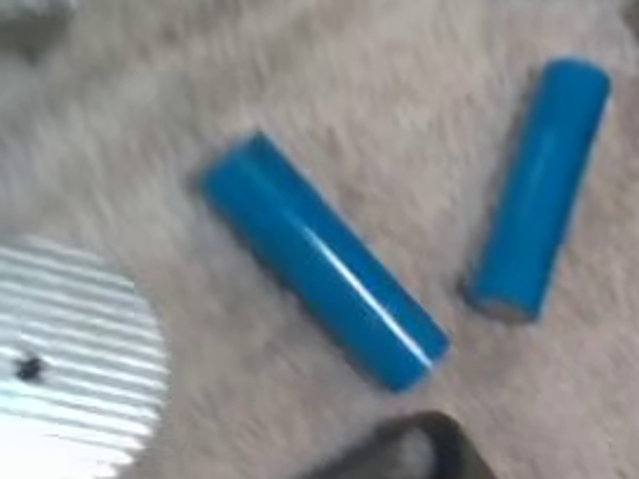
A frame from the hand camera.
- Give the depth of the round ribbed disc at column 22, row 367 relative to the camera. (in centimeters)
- 26.9 cm.
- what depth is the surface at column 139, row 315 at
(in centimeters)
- 27.8 cm.
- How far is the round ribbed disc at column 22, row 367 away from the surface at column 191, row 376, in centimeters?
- 4.7 cm.
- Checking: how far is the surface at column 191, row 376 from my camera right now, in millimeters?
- 307 mm.
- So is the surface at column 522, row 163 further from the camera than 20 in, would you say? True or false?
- False.
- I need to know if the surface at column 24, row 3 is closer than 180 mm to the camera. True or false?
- False.
